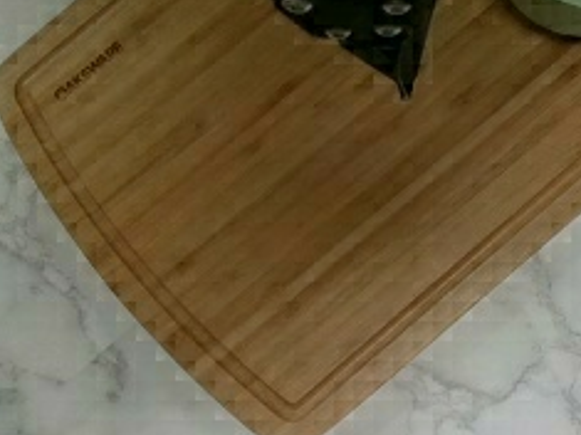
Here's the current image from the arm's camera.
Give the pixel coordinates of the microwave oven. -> no microwave oven in view
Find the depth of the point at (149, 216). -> approximately 18.1 in
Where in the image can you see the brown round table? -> brown round table not found
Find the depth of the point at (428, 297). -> approximately 16.9 in
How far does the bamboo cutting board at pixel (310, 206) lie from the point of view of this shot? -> approximately 17.6 in
